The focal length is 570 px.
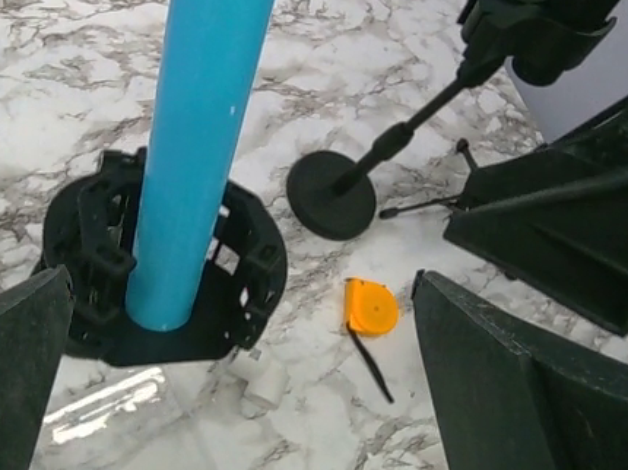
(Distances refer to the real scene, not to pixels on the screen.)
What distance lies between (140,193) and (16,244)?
313mm

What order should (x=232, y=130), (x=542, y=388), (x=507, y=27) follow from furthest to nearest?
(x=507, y=27)
(x=232, y=130)
(x=542, y=388)

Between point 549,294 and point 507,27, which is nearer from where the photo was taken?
point 549,294

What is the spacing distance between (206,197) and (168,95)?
4.3 centimetres

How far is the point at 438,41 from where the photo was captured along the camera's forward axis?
0.868 meters

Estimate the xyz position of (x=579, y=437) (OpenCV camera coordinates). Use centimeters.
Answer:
(3.4, 2.6, 7.7)

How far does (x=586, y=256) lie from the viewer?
23.7 centimetres

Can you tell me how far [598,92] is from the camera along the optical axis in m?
0.849

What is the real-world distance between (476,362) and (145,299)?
0.545 ft

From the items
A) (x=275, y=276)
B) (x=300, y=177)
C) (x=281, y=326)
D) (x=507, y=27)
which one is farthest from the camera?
(x=300, y=177)

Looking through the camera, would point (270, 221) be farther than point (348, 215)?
No

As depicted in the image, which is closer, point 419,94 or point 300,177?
point 300,177

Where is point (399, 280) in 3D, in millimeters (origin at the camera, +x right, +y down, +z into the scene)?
(96, 52, 664)

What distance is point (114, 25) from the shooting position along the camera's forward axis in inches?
24.32

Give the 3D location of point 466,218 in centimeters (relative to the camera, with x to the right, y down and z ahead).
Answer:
(6.6, -0.8, 25.5)

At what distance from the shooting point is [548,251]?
0.243 metres

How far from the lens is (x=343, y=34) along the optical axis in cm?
78.1

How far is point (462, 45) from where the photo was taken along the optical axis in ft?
2.925

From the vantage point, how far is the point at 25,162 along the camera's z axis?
51.6cm

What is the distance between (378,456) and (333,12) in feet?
1.868

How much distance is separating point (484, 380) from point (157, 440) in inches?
17.21

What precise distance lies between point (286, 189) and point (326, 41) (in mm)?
243

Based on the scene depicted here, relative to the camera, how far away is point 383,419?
1.934 feet
